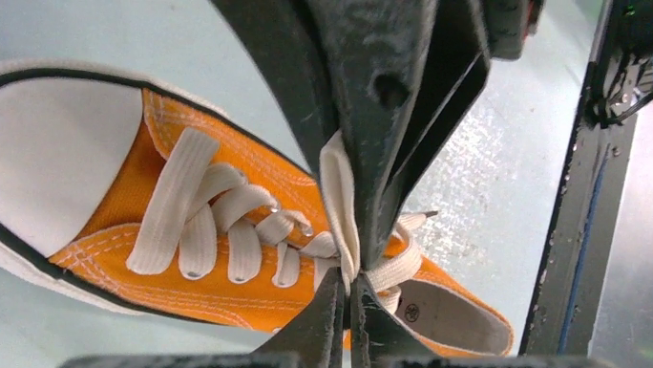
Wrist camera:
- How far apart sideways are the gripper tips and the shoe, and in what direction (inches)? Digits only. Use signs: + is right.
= -2.9
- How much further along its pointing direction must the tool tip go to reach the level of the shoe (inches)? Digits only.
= 0.4
